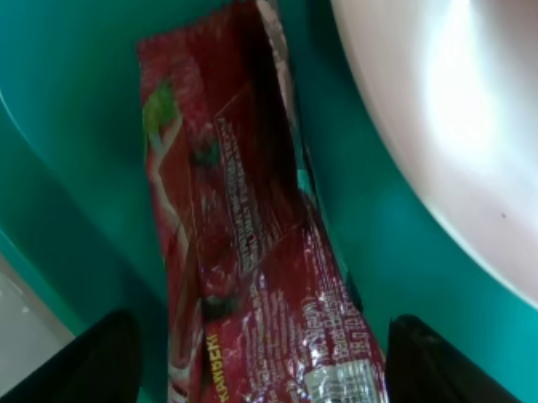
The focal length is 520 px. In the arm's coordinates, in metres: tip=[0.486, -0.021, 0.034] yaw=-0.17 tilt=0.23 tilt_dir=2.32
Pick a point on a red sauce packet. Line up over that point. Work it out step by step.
Red sauce packet: pixel (276, 373)
Going straight down, the gripper lands at: (265, 322)
Error right in the image: about 0.002 m
Error up in the image: about -0.011 m
Image right, in the arm's axes = (cos(yaw), sin(yaw)) = (cos(-0.17), sin(-0.17)) = (0.986, -0.169)
Image up, in the arm's axes = (-sin(yaw), cos(yaw)) = (0.169, 0.986)
Move = error right * image right + error up * image up = 0.002 * (0.986, -0.169) + (-0.011) * (0.169, 0.986) = (0.000, -0.011) m
New position = tip + move = (0.486, -0.021) + (0.000, -0.011) = (0.486, -0.032) m
Length of the move = sqrt(0.000^2 + (-0.011)^2) = 0.011 m
Lined up before moving (within 0.02 m)? 0.011 < 0.02, so yes
